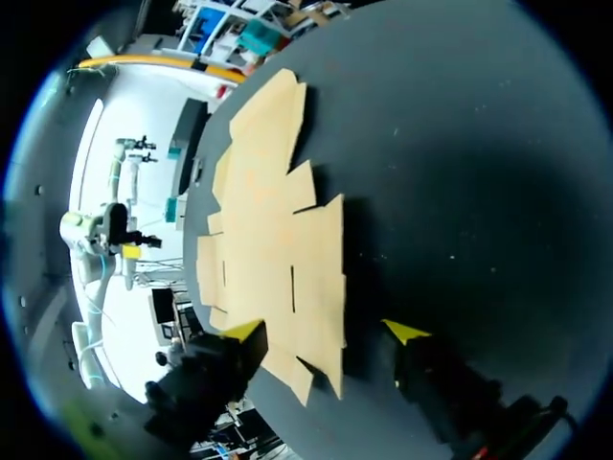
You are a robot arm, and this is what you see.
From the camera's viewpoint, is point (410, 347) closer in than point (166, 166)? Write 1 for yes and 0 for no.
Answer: 1
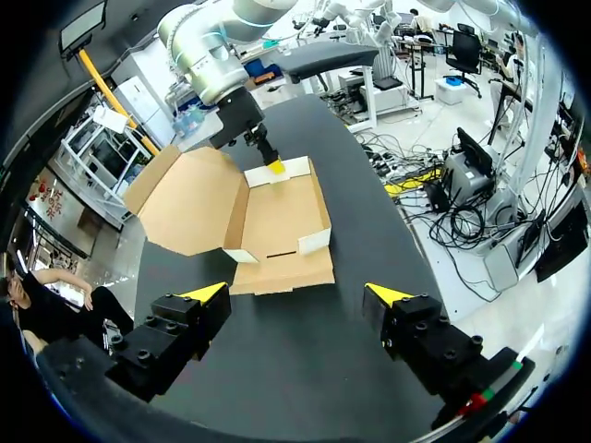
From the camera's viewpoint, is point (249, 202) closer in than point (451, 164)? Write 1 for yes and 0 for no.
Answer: 1
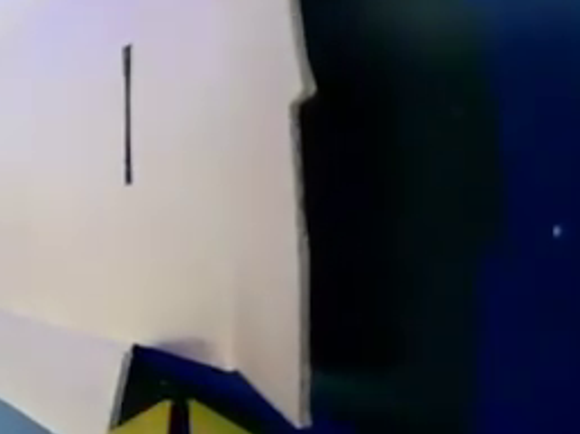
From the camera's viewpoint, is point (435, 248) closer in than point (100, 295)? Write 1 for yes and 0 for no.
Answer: 1
